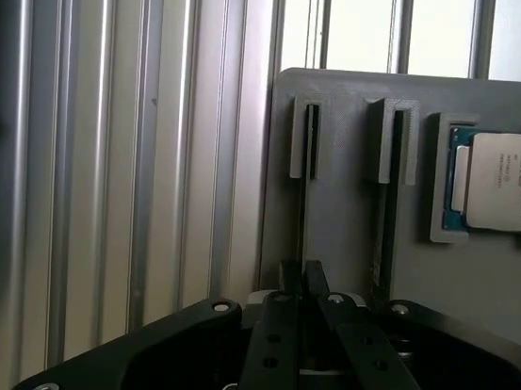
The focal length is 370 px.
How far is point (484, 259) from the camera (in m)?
0.174
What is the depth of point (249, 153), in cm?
18.1
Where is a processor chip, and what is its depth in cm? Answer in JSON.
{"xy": [512, 166], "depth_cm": 15.8}
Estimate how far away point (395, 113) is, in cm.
15.1
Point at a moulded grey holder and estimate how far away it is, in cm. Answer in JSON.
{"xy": [370, 225], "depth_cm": 17.4}
